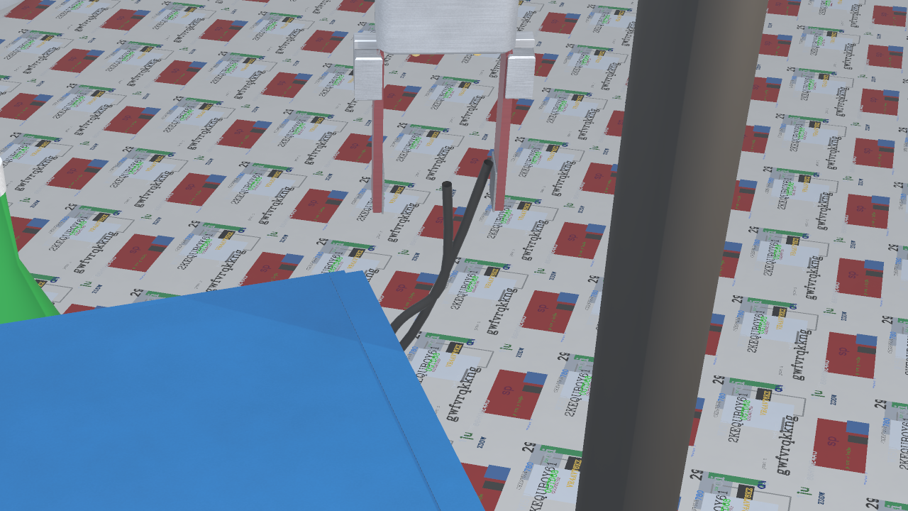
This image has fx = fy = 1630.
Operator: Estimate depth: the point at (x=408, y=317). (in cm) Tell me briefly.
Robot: Around 104.3 centimeters.
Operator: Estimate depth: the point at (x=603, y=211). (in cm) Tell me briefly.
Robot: Around 341.4 centimeters.
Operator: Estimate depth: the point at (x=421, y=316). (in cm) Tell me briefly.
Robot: Around 104.4 centimeters.
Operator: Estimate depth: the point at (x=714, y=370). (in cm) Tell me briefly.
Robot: Around 290.5 centimeters.
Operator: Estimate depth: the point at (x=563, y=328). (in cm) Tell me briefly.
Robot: Around 302.6 centimeters.
